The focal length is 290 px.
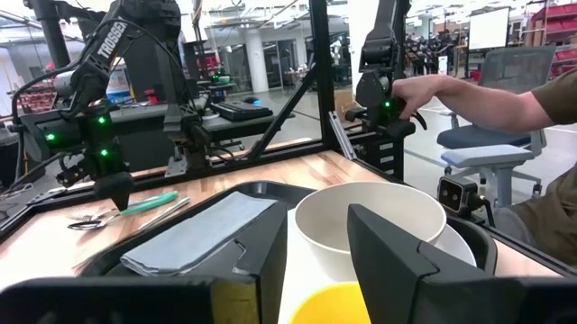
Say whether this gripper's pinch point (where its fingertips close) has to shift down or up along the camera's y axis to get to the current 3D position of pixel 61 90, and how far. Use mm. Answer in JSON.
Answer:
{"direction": "up", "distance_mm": 140}

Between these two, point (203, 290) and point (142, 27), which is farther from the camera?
point (142, 27)

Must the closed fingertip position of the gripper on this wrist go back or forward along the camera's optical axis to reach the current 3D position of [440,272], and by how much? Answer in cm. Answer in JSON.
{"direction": "back", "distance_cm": 5.1}

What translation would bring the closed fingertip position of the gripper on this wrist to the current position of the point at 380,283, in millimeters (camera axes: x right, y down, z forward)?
(13, 12, -33)

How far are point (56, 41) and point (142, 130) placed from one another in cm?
38.2

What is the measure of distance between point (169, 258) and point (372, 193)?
0.297 m

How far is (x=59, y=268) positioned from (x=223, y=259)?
528mm

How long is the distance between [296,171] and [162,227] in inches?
13.09

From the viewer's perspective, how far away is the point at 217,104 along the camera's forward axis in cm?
130.0

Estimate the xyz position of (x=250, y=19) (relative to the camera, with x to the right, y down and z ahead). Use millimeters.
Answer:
(-622, -2217, 4414)

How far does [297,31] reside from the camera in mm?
4575

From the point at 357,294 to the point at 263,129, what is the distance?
923 millimetres

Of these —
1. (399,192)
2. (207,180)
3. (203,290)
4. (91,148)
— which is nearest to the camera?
(203,290)

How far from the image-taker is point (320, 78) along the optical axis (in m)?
0.782

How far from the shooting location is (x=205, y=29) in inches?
169.68

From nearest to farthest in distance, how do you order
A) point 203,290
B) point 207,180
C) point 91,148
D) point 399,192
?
point 203,290 < point 399,192 < point 91,148 < point 207,180

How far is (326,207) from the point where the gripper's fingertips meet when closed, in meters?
0.299

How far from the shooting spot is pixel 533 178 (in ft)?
6.585

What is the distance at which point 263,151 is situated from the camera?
2.692 ft

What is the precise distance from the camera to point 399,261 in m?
0.065

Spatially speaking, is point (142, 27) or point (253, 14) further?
point (253, 14)

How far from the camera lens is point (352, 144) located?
842 mm

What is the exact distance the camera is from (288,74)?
15.489ft

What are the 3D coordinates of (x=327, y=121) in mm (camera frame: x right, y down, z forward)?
(103, -124, 822)

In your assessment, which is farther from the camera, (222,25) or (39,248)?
(222,25)

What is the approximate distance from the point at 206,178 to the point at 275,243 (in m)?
0.689

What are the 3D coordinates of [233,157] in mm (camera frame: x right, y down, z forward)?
(-157, -22, 804)
